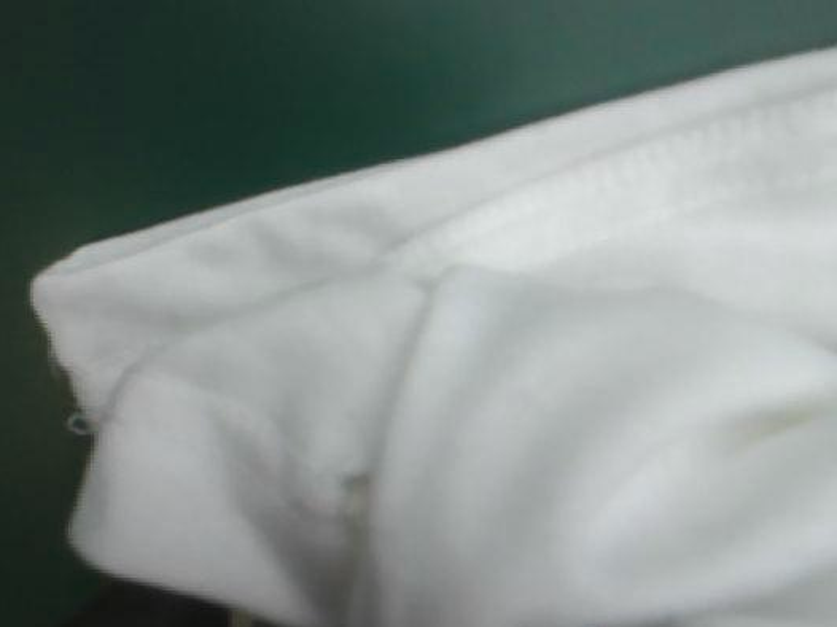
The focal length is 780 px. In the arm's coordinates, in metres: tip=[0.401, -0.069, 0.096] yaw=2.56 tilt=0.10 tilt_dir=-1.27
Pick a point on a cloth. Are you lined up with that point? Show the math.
Cloth: pixel (583, 400)
Where the gripper would land: (334, 525)
Error right in the image ≈ 0.036 m
Error up in the image ≈ 0.024 m
Image right, in the arm's axes = (cos(yaw), sin(yaw)) = (cos(2.56), sin(2.56)) = (-0.836, 0.549)
Image up, in the arm's axes = (-sin(yaw), cos(yaw)) = (-0.549, -0.836)
Move = error right * image right + error up * image up = 0.036 * (-0.836, 0.549) + 0.024 * (-0.549, -0.836) = (-0.043, 0.000) m
New position = tip + move = (0.401, -0.069) + (-0.043, 0.000) = (0.358, -0.069) m
Distance to move = sqrt((-0.043)^2 + 0.000^2) = 0.043 m
Lined up (within 0.02 m)? 0.043 >= 0.02, so no
